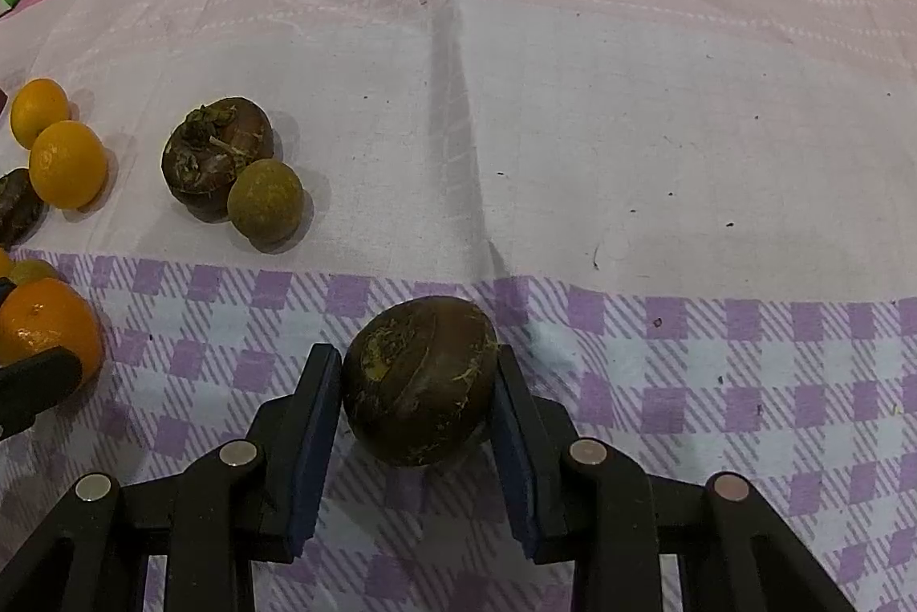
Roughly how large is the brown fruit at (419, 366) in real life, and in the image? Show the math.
Real span ≈ 3.9 cm
Opposite edges: (407, 466), (428, 296)
Apparent span = sqrt((428 - 407)^2 + (466 - 296)^2) = 171 px
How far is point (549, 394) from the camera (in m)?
0.120
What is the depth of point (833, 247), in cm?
12.1
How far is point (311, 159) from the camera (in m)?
0.170
